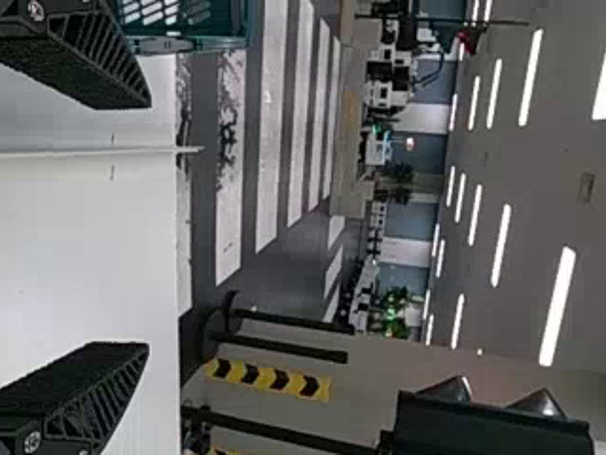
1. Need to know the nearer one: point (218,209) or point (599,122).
point (218,209)
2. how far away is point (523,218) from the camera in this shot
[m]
approximately 5.22 m
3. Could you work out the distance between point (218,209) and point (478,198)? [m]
approximately 6.84 m
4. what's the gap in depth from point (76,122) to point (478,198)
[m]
approximately 7.66 m
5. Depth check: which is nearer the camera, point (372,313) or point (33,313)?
point (33,313)
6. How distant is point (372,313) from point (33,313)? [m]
approximately 10.34 m
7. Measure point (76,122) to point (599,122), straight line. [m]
approximately 4.24 m
